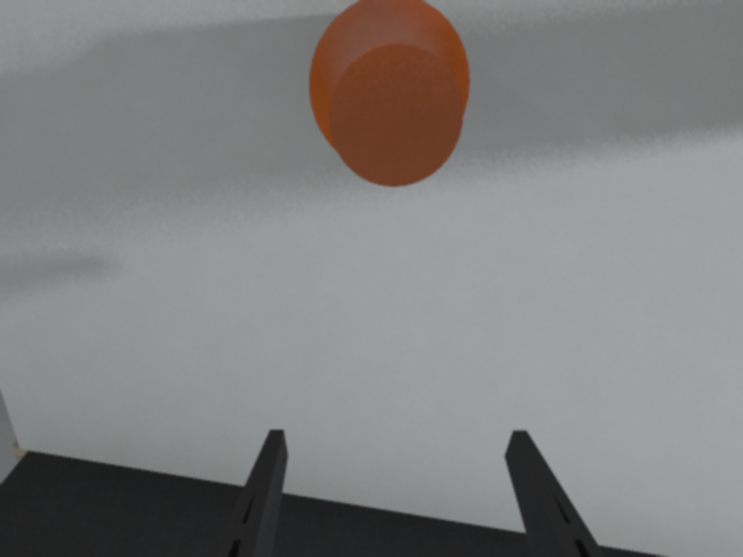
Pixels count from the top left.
How far forward must the end effector still travel before its fingertips draw level with the bottle seen at 391,89?
Answer:
0.018 m
How far forward must the end effector still travel before its fingertips draw level with pixel 550,409?
Answer:
0.174 m
How far forward must the end effector still travel before its fingertips draw level with pixel 309,113?
Answer:
0.173 m
How far forward must the end effector still travel before its fingertips draw level with pixel 682,393?
Answer:
0.173 m
left or right for pixel 682,393
Answer:
right
Must the jaws be moved left so they line up with pixel 309,113? Write 1 for yes and 0 for no.
Answer:
1
